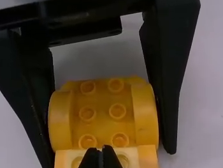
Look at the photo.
Q: distance between the pale yellow block at (132, 158) and point (141, 154) (mm)?

5 mm.

Q: distance between point (5, 137) and point (145, 156)?
[A] 92 mm
[B] 145 mm

A

Q: distance between point (163, 46) and point (166, 155)?
[A] 153 mm
[B] 102 mm
[C] 45 mm
[D] 68 mm

D

Q: distance between point (7, 125) and point (4, 85)?
[A] 61 mm
[B] 267 mm
[C] 127 mm

A

i need the depth for the pale yellow block at (132, 158)
[A] 14 mm
[B] 28 mm
[C] 57 mm
[D] 116 mm

D

